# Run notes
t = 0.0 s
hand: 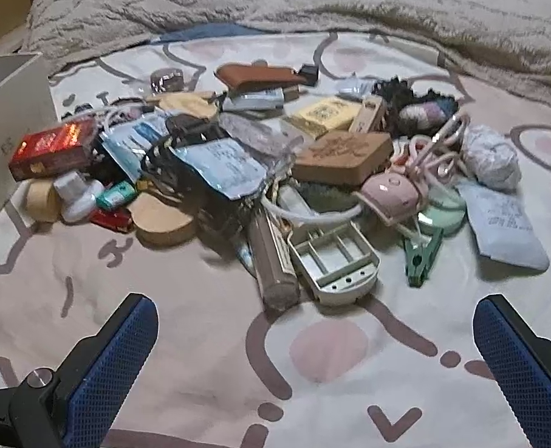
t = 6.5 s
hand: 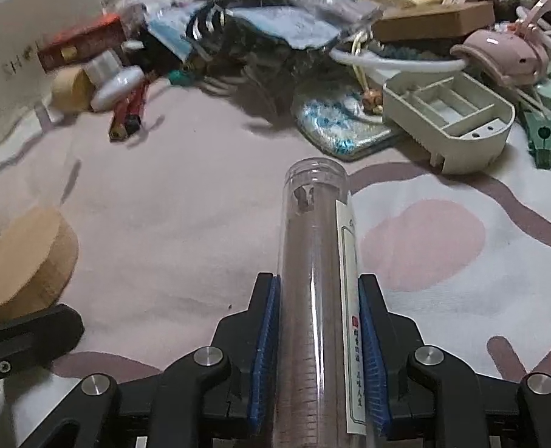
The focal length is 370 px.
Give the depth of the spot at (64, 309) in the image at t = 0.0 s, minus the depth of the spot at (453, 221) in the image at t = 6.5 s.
0.115 metres
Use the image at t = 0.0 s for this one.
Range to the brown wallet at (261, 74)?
0.413 metres
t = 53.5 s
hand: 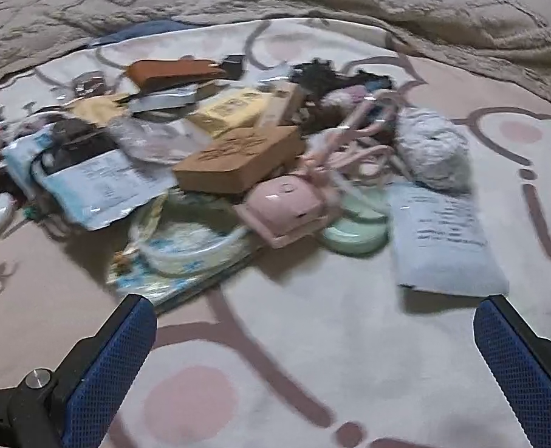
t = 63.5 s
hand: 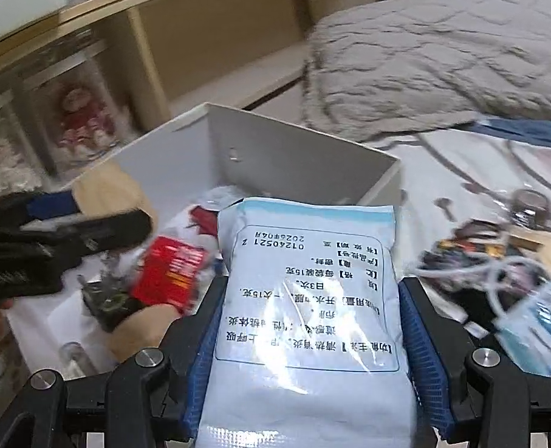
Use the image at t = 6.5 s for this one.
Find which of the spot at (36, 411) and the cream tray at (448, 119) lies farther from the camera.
the cream tray at (448, 119)
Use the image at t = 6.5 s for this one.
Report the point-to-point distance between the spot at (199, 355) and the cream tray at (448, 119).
0.142 metres
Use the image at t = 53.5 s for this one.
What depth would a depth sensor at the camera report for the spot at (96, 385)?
0.075 metres
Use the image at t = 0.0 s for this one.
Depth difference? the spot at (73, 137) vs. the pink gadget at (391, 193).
0.051 metres
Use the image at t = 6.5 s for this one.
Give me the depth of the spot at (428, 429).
0.065 metres
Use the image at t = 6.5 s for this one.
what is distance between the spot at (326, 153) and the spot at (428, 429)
0.135 metres
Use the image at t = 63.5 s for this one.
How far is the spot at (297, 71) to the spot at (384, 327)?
0.788 metres
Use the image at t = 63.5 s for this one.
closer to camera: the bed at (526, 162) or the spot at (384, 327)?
the spot at (384, 327)
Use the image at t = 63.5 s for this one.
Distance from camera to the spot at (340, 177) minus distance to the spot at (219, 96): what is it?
-0.438 metres
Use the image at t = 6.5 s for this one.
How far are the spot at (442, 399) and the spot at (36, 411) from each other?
0.132 metres
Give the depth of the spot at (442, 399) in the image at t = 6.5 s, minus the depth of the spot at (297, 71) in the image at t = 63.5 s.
-0.729 metres
